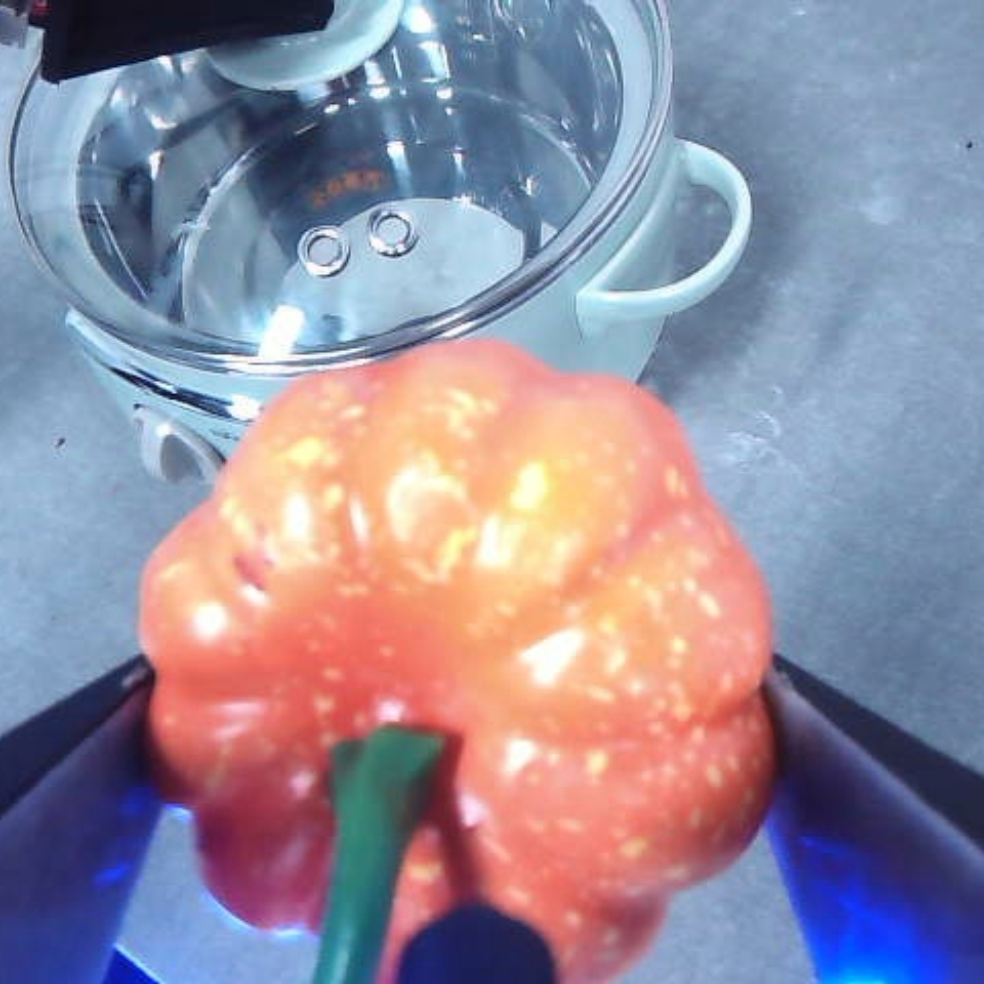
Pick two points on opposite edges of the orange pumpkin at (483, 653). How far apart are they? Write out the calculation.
True size ≈ 6.9 cm
Endpoints: (142, 592), (762, 704)
Size in the image = √((762 - 142)² + (704 - 592)²) = 630 px
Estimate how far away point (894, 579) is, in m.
0.368
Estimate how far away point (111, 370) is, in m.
0.327
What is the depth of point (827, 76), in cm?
48.6
